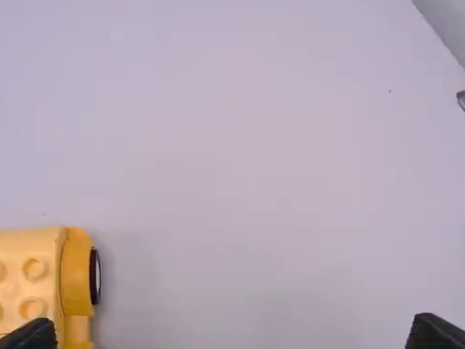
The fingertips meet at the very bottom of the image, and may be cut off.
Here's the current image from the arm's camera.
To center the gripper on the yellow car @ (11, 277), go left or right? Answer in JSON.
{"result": "left"}
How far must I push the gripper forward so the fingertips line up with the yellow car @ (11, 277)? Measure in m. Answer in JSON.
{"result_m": 0.05}
